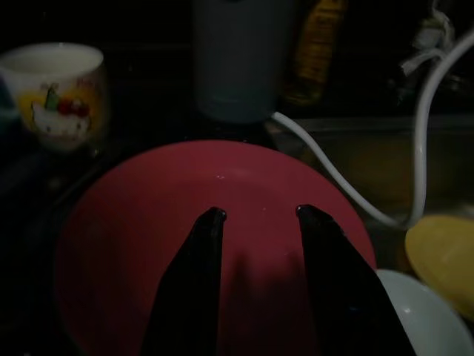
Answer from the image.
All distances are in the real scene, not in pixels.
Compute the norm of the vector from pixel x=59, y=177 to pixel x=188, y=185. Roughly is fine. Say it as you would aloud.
eleven centimetres
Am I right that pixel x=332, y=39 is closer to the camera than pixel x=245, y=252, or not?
no
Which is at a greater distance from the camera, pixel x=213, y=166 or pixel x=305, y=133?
pixel x=305, y=133
